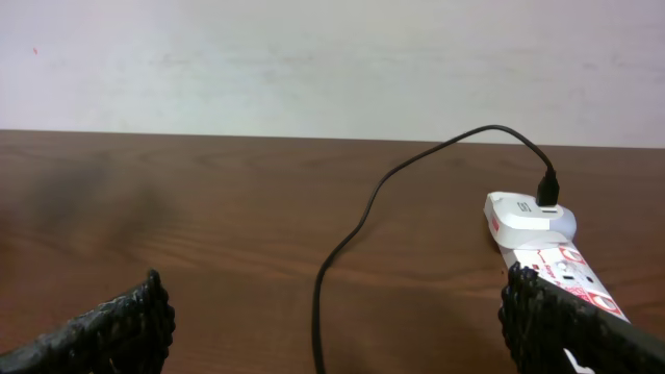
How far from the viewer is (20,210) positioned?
0.470 metres

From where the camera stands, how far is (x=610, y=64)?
497 mm

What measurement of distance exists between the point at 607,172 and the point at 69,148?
92.6 centimetres

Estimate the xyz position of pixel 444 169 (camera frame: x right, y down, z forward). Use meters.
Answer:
(0.168, -0.026, 0.504)

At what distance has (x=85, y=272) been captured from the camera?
0.355m

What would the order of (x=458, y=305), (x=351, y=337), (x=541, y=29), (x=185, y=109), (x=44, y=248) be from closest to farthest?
(x=351, y=337)
(x=458, y=305)
(x=44, y=248)
(x=541, y=29)
(x=185, y=109)

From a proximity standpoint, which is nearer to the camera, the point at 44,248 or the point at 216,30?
the point at 44,248

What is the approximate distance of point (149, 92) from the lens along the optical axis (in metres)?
0.635

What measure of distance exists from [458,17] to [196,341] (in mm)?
531

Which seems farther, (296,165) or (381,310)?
(296,165)

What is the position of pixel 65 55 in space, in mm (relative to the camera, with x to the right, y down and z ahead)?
(-504, -247, 625)

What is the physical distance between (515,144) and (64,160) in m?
0.799

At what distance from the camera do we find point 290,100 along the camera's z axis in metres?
0.603

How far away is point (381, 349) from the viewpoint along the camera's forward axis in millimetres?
264

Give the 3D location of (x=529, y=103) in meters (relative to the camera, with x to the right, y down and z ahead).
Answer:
(0.319, -0.135, 0.545)

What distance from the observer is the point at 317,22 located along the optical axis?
530mm

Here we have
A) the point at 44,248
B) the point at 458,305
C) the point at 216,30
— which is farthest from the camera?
the point at 216,30

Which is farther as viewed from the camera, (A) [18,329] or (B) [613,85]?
(B) [613,85]

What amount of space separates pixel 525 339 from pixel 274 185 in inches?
16.95

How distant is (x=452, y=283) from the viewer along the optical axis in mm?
316

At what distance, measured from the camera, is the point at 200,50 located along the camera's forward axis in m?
0.579

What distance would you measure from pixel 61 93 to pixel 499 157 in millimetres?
829

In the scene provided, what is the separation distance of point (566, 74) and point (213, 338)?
1.948ft
